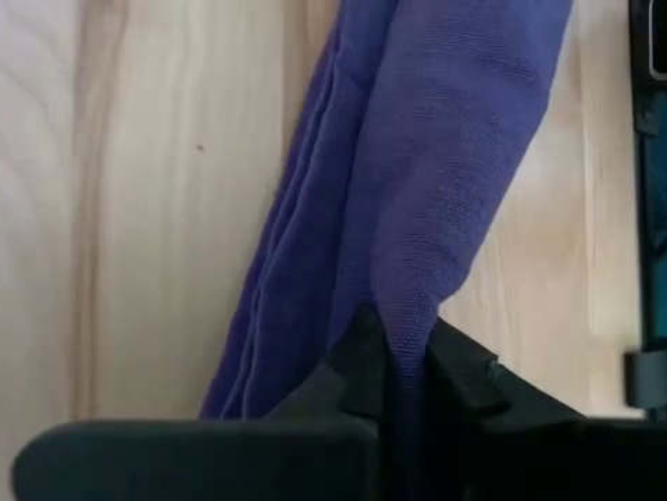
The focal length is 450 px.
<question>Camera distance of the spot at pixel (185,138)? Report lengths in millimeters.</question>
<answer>Around 108 millimeters</answer>
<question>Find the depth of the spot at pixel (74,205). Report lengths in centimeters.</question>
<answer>Around 9.6 centimeters</answer>
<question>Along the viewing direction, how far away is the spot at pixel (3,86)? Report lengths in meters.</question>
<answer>Around 0.091 meters</answer>
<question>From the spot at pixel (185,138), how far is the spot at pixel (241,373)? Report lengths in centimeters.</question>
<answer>Around 5.7 centimeters</answer>
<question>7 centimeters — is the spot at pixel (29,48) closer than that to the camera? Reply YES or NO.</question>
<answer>NO</answer>
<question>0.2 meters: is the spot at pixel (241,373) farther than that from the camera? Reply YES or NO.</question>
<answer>NO</answer>
